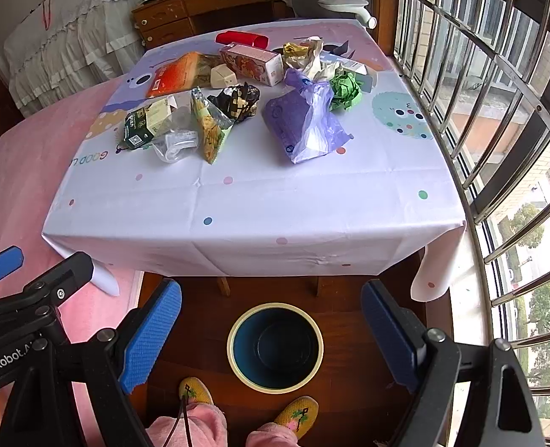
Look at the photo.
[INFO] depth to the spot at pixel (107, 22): 101.6 cm
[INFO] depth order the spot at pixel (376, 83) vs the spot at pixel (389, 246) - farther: the spot at pixel (376, 83)
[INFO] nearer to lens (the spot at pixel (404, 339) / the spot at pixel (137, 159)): the spot at pixel (404, 339)
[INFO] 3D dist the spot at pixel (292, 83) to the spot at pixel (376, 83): 17.7 cm
